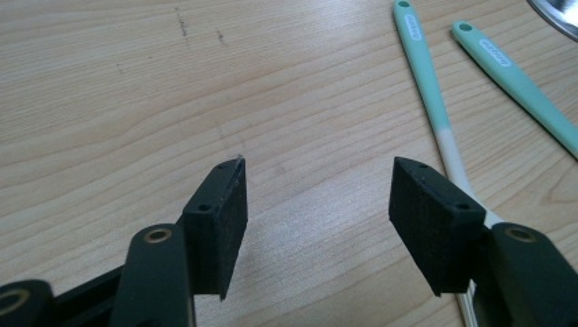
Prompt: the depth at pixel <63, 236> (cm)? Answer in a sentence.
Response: I'd estimate 13.2 centimeters.

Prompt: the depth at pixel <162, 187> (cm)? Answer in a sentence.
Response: I'd estimate 14.4 centimeters.

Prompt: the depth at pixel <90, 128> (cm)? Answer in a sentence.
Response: I'd estimate 15.7 centimeters.

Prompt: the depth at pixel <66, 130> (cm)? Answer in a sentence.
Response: I'd estimate 15.6 centimeters.

